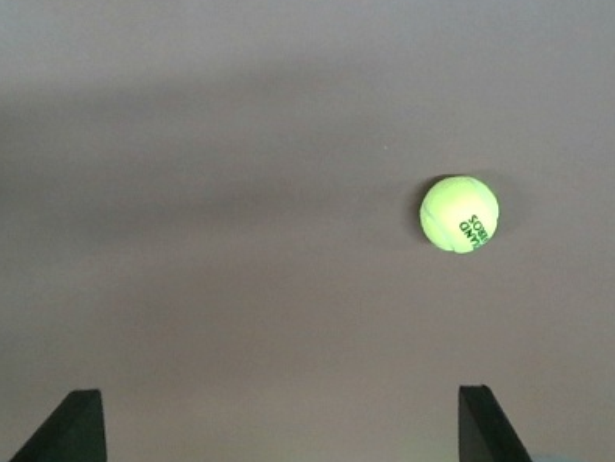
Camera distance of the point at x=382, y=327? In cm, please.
The camera is 62.5cm from the point at x=382, y=327.
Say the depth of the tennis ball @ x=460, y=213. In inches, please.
20.2in, roughly.
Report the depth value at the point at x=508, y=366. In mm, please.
It's roughly 637mm from the lens.
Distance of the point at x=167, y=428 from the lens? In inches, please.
It's 27.1in away.
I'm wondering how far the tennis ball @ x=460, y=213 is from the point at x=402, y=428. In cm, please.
Around 28.1cm.
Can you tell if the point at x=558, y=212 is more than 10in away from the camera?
Yes
